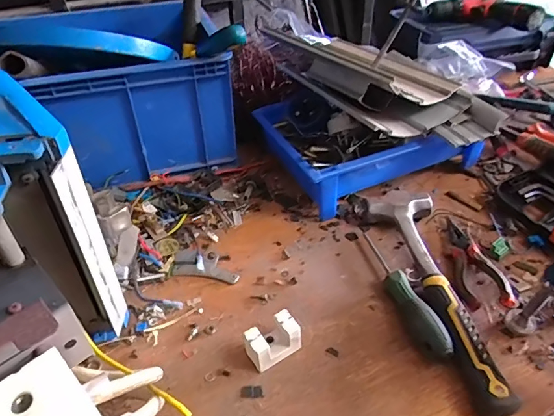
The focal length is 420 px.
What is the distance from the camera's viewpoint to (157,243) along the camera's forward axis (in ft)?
1.822

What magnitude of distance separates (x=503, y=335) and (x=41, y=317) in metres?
0.440

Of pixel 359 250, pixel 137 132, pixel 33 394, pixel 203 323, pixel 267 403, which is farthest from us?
pixel 137 132

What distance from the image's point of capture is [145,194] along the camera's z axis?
62.7 cm

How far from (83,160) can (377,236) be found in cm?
44.7

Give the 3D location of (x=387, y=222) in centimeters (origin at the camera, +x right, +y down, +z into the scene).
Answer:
(14.8, 2.0, 56.7)

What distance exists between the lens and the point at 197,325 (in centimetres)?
47.3

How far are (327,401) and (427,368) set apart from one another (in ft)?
0.354

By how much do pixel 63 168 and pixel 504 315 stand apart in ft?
1.522

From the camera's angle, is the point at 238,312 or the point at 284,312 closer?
the point at 284,312

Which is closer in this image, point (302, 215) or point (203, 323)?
point (203, 323)

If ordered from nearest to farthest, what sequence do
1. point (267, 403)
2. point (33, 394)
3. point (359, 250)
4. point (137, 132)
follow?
point (33, 394) < point (267, 403) < point (359, 250) < point (137, 132)

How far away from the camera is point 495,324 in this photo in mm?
464

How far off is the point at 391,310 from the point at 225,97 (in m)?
0.367

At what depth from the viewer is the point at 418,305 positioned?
1.487 ft

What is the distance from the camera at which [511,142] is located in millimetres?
689

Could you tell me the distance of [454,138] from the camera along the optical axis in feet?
1.791

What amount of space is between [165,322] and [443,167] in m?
0.472

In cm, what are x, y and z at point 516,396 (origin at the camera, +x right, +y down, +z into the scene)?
(22.0, 17.3, 38.9)

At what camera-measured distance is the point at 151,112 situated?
60.5 centimetres

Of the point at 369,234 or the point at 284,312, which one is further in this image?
the point at 369,234

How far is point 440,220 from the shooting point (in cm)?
58.9

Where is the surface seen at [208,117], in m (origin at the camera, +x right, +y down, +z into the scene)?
(-0.102, -0.133, 0.627)
